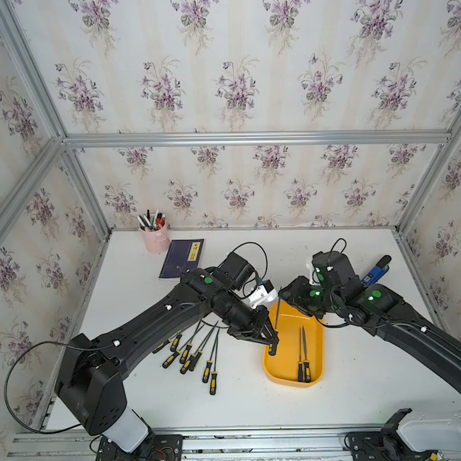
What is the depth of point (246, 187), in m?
1.144
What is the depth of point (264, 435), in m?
0.781
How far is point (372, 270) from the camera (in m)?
1.058
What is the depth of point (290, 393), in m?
0.840
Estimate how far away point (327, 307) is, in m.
0.631
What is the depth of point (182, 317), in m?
0.523
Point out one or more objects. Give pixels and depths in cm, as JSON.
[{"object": "dark purple notebook", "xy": [192, 248], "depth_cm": 114.4}, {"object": "pink pen cup", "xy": [155, 228], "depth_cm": 105.6}]
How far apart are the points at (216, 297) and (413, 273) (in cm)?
86.3
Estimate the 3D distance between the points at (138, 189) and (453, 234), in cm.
107.3
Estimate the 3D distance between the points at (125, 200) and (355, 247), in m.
0.885
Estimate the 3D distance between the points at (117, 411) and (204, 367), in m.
0.427
